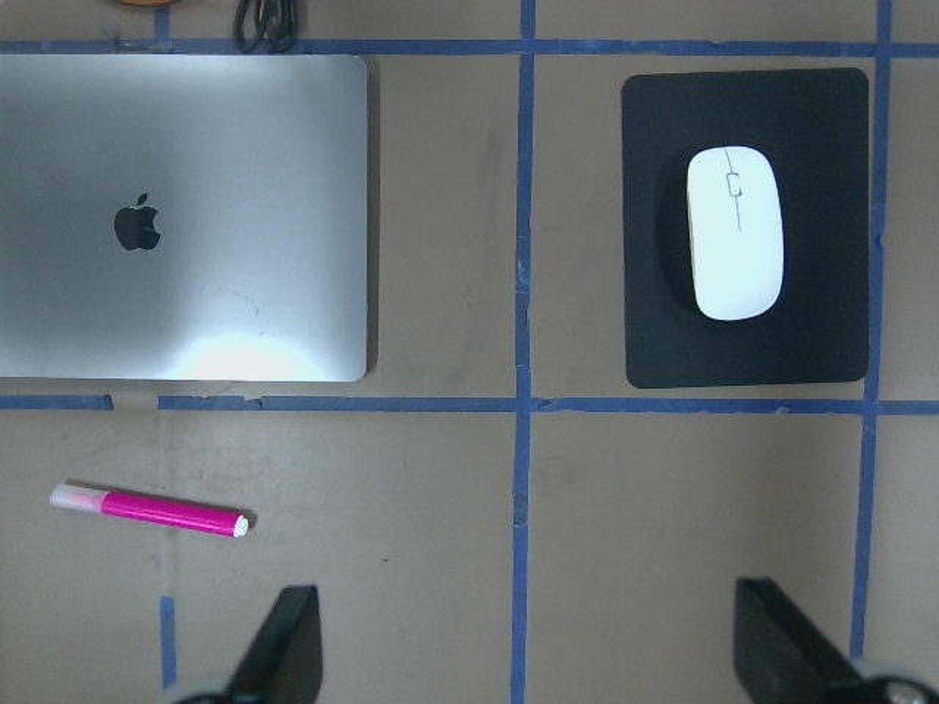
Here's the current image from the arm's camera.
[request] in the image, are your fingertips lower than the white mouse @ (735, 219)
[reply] yes
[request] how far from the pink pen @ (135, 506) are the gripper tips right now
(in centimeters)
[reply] about 39.3 centimeters
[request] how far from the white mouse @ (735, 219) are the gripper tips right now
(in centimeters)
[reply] about 34.7 centimeters
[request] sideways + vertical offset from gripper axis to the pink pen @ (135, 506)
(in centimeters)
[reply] 24.3 centimeters to the left, 8.2 centimeters down
